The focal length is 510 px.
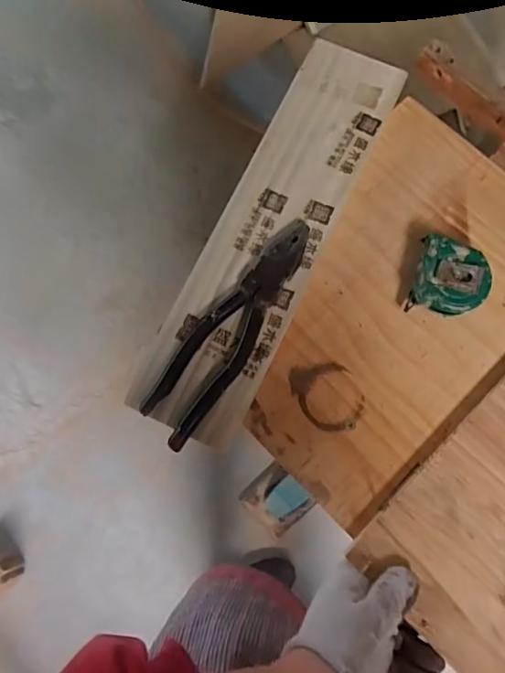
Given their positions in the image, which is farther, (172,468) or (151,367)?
(172,468)

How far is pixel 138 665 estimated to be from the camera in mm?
276

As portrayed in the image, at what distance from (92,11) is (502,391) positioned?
1197 millimetres

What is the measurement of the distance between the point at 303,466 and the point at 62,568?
2.929ft

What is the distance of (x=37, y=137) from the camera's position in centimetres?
116.1

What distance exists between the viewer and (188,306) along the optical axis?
0.408m

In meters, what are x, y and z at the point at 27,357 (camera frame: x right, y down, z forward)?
(-0.506, 0.046, 1.148)

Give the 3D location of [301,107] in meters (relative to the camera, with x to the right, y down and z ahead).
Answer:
(0.043, -0.202, 0.448)

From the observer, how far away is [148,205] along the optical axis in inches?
48.10

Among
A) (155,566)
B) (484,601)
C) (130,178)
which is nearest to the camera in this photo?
(484,601)

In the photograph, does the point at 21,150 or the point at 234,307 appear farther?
the point at 21,150

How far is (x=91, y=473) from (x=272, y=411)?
0.852m

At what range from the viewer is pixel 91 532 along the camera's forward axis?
3.591 feet

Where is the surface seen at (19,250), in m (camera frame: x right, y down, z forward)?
(-0.512, -0.190, 1.119)

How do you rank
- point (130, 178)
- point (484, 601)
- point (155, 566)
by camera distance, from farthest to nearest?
point (130, 178) > point (155, 566) > point (484, 601)

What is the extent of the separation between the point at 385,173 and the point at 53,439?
100.1 centimetres

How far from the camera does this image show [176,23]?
3.807 feet

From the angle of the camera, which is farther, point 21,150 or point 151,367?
point 21,150

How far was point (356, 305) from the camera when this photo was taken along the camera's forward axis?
0.424 m

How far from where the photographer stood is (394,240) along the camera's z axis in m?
0.436

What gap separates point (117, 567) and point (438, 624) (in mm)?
875

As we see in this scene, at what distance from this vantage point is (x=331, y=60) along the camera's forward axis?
456 millimetres

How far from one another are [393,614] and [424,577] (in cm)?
4.9
